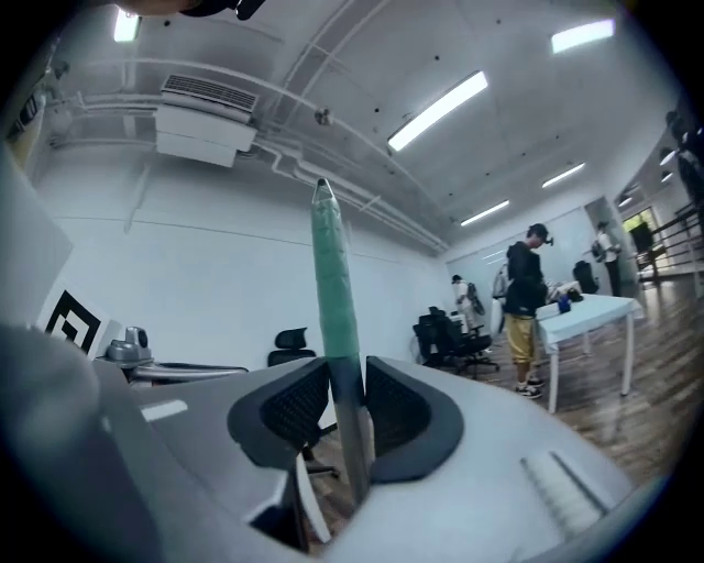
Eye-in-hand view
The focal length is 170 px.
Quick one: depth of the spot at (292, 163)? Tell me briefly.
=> Somewhere near 167 cm.
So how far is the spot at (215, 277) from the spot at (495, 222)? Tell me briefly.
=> The distance is about 581 cm.
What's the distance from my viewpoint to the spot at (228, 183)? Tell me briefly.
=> Close to 151 cm.
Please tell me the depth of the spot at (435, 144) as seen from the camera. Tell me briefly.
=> Somewhere near 232 cm.
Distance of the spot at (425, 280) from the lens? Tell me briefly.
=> The camera is 391 cm from the spot at (425, 280).
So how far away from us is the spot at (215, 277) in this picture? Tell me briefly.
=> Its depth is about 124 cm.
